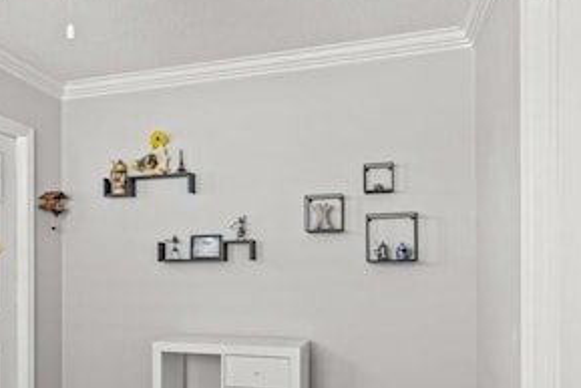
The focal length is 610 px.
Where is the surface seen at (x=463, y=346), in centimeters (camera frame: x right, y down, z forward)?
(92, 85, 353)

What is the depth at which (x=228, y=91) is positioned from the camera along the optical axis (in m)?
3.94

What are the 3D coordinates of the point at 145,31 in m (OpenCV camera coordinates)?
(-0.79, -0.87, 3.35)

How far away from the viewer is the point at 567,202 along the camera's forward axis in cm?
214

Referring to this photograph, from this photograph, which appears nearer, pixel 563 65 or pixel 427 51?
pixel 563 65

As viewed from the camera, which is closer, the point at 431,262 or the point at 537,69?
the point at 537,69

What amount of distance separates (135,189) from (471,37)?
2.10 metres

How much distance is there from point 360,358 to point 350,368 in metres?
0.08

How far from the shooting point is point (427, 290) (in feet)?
11.8

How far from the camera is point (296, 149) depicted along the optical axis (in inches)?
151

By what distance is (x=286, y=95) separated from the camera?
3.88 m

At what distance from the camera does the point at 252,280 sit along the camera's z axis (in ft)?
12.4

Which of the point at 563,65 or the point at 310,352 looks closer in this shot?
the point at 563,65

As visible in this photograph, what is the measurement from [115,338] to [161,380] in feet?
2.13

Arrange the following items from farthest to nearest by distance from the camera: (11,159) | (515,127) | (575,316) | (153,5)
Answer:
(11,159) → (153,5) → (515,127) → (575,316)

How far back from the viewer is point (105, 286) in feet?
12.9

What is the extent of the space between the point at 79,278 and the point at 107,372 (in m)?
0.68

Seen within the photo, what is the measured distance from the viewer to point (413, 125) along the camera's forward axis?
3741 mm

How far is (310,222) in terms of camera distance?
147 inches

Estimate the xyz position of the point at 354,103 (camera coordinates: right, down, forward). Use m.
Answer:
(0.34, -0.50, 3.81)

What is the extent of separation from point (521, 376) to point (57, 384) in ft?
9.51

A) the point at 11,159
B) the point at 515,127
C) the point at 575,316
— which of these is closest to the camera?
the point at 575,316

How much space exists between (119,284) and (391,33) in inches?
86.7
